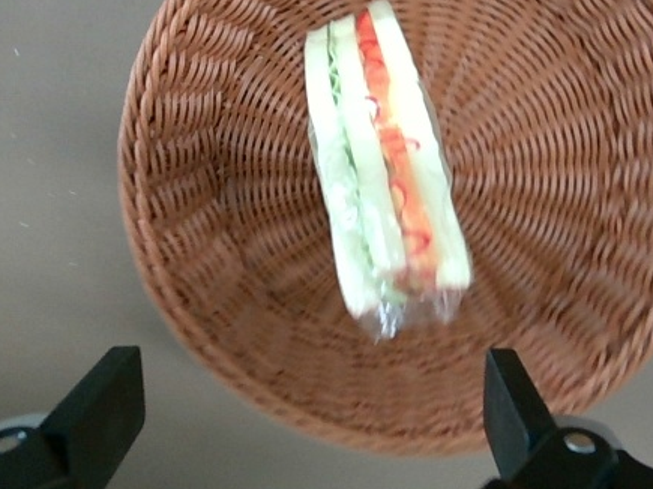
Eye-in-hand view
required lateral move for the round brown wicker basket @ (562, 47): right
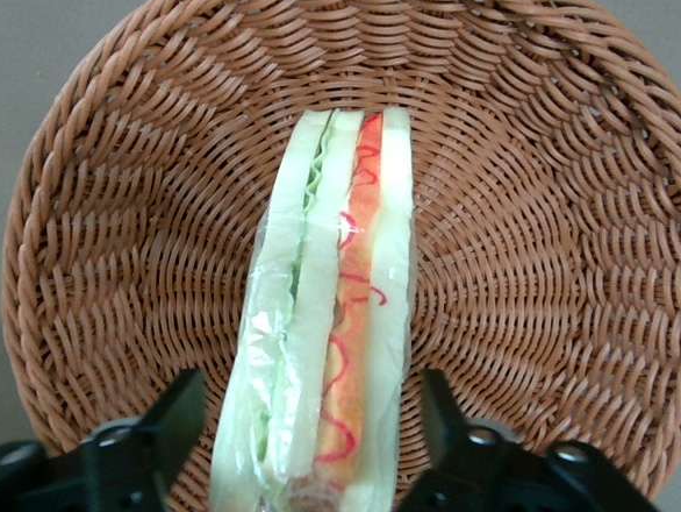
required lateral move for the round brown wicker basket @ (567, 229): right
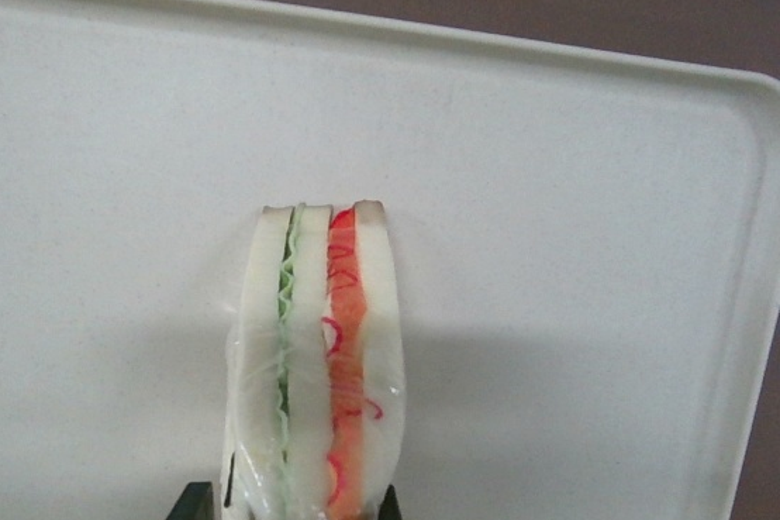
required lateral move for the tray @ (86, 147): left
